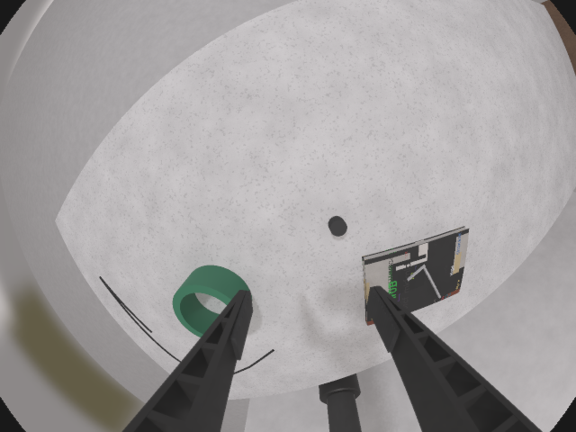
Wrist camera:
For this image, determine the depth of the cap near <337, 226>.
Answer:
Around 22.3 centimeters
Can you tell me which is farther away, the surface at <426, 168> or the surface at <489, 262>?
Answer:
The surface at <489, 262>
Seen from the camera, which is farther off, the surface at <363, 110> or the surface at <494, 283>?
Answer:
The surface at <494, 283>
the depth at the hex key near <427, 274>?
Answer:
Around 24.0 centimeters
